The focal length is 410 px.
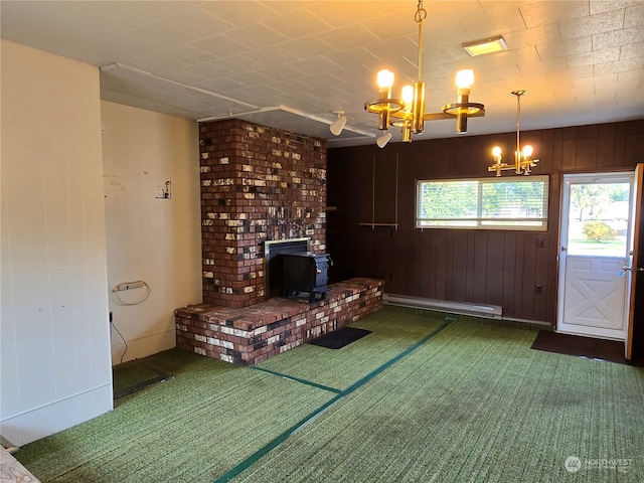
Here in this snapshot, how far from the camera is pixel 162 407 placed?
126 inches

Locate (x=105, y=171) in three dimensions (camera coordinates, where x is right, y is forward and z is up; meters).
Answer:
(-2.10, 3.98, 0.68)

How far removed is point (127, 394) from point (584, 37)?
13.6 feet

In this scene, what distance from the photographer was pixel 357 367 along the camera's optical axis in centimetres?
402

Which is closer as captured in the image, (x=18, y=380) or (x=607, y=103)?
(x=18, y=380)

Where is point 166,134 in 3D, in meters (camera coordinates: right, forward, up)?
(-1.70, 4.52, 1.17)

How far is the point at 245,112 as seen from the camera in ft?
14.2

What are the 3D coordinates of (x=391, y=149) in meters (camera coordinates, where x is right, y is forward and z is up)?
(1.10, 6.49, 1.45)

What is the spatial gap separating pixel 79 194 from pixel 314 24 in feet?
6.58

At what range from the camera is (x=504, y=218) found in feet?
18.5

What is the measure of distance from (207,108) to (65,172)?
171cm

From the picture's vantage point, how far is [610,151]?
4887 mm

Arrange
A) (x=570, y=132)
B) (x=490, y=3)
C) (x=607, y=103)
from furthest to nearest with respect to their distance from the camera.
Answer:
(x=570, y=132)
(x=607, y=103)
(x=490, y=3)

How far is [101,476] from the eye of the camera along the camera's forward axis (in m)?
2.37

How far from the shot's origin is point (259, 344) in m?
4.13

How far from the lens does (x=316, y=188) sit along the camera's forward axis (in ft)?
19.4

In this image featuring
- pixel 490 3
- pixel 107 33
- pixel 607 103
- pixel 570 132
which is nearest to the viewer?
pixel 490 3

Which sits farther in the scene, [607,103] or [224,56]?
[607,103]

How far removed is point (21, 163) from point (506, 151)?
5341 millimetres

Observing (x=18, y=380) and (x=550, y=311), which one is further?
(x=550, y=311)

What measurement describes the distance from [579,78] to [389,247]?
12.3 feet

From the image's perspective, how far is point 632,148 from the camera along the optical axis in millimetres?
4773

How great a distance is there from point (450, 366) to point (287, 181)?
9.69 feet
